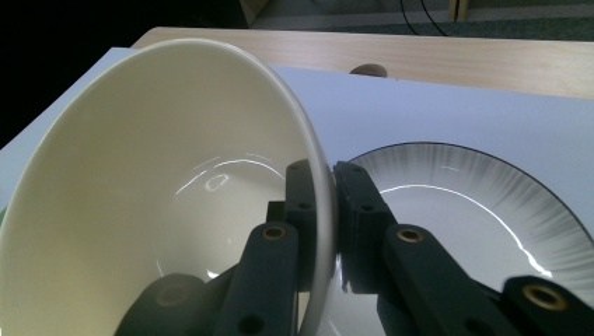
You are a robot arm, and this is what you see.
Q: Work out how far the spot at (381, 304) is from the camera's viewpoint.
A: approx. 7 cm
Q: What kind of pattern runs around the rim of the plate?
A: Grey streaks radiating outward
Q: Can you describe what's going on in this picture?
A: A black gripper is closed around the edge of a cream-coloured bowl, which takes up much of the left side. A plate sits to the right on a pale sheet covering part of a light wooden table. Beyond the table, the background is dark, with a couple of thin cables visible.
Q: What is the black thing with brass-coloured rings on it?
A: It's a gripper, with its two fingers pinching a rim.
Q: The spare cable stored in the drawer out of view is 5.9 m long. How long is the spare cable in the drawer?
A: 5.9 m
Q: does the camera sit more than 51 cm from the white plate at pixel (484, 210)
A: no
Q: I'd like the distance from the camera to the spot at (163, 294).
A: approx. 5 cm
